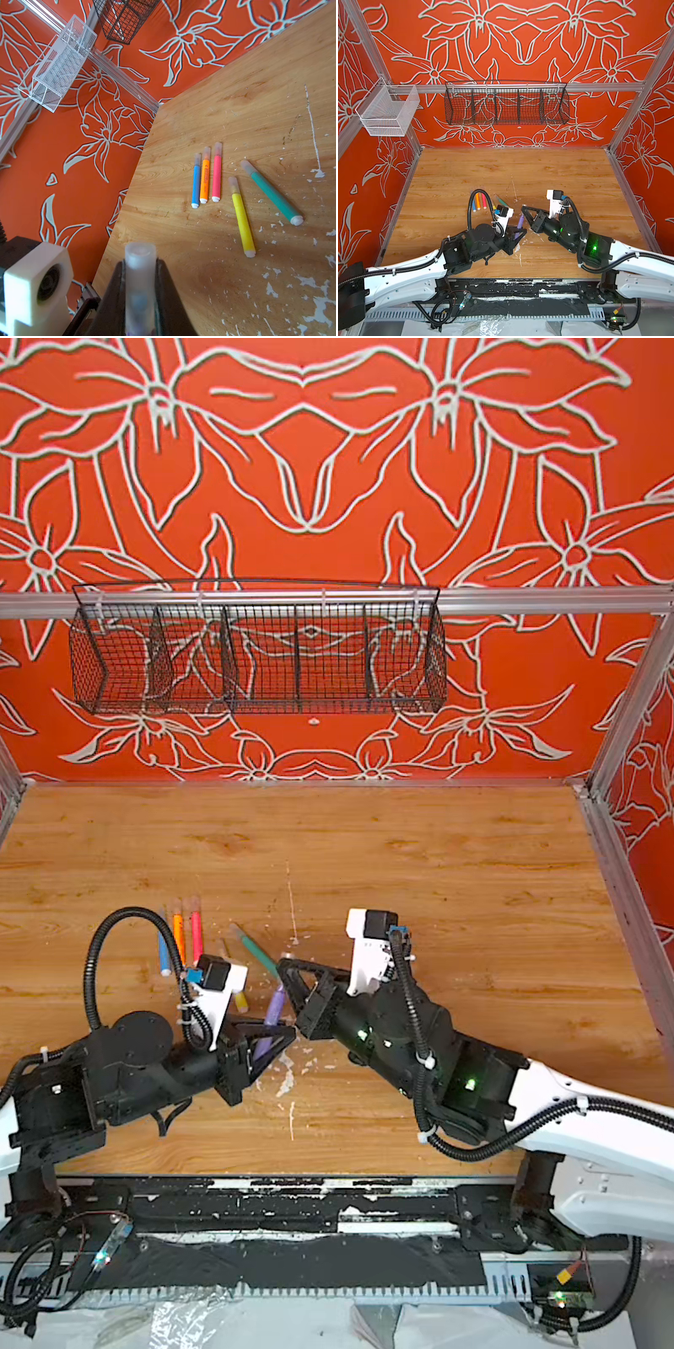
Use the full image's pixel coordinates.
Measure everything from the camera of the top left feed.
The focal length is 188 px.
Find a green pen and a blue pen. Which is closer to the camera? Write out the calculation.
Green pen: pixel (273, 195), depth: about 28.6 cm
Blue pen: pixel (196, 185), depth: about 42.7 cm
Comparison: 28.6 < 42.7
Answer: green pen
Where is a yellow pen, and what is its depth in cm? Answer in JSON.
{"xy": [241, 221], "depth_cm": 30.5}
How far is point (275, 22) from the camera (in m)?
0.468
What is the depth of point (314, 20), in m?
0.387
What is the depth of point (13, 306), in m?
0.104
